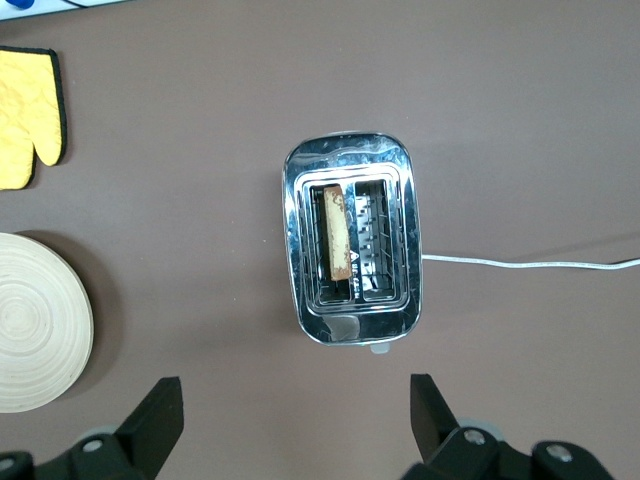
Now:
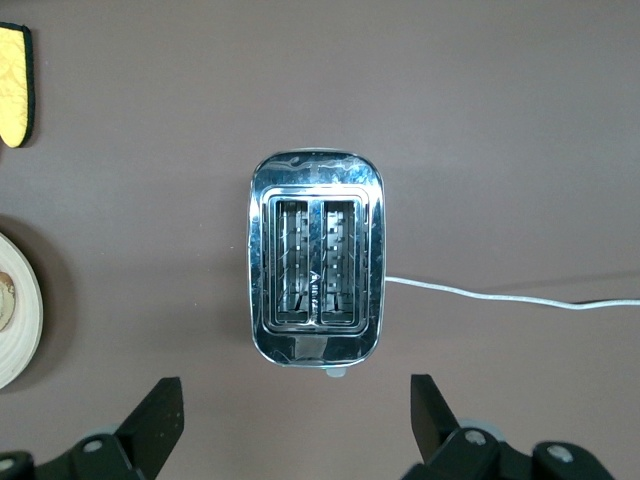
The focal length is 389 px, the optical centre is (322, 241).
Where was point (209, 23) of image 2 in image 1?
[222, 25]
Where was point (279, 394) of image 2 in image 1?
[324, 379]
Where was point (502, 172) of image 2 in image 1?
[524, 140]
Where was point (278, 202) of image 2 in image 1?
[311, 188]
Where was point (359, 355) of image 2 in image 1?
[403, 329]
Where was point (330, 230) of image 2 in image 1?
[360, 212]
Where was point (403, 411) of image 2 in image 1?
[447, 386]
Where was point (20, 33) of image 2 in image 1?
[48, 57]
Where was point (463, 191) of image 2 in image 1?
[487, 163]
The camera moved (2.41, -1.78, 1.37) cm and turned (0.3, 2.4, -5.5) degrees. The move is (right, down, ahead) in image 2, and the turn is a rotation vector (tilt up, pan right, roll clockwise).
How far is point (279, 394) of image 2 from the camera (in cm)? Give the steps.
Match in image 1: (324, 379)
Lens distortion: small
Without the rotation = (324, 379) rotated by (-0.3, -2.4, 5.5) degrees = (294, 380)
Disparity in x = 294 - 279 = 15 px
Pixels from centre = 294 - 322 = -28 px
Depth = (focal length × move right - pixels from centre × move ahead) / disparity = (389 × 2.41 - (-28) × 1.37) / 15 = (937.49 - (-38.36)) / 15 = 975.85 / 15 = 65.1 cm
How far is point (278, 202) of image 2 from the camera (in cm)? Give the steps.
Match in image 1: (311, 188)
Lens distortion: small
Without the rotation = (311, 188) rotated by (-0.3, -2.4, 5.5) degrees = (300, 188)
Disparity in x = 300 - 278 = 22 px
Pixels from centre = 300 - 322 = -22 px
Depth = (focal length × move right - pixels from centre × move ahead) / disparity = (389 × 2.41 - (-22) × 1.37) / 22 = (937.49 - (-30.14)) / 22 = 967.63 / 22 = 44.0 cm
